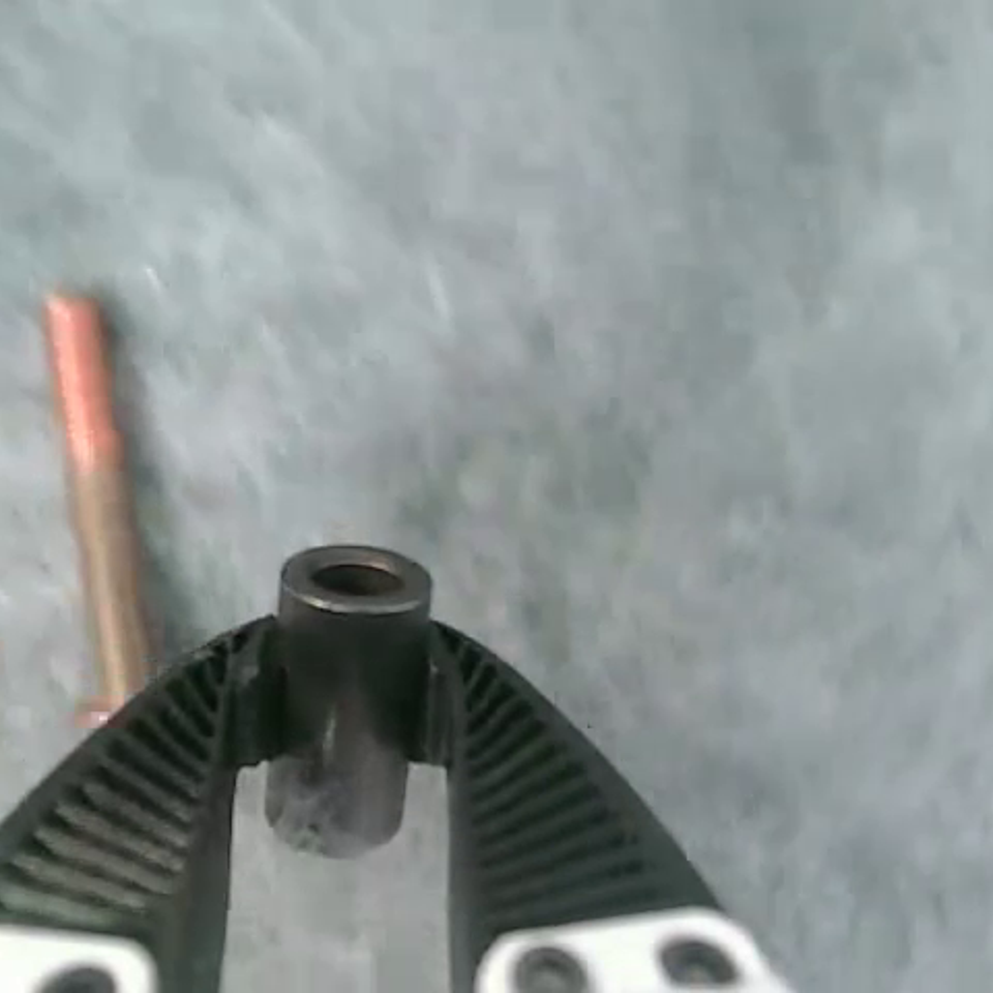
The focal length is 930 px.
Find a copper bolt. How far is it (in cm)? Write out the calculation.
Position in the image: (73, 329)
Edges: (71, 511), (131, 505)
Apparent size = sqrt((131 - 71)^2 + (511 - 505)^2) = 60 px
Real size: about 1.0 cm
Depth = focal length * real size / apparent size = 930 * 1.0 / 60 = 15.5 cm
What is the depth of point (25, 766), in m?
0.161
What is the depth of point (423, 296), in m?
0.165
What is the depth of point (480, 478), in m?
0.166
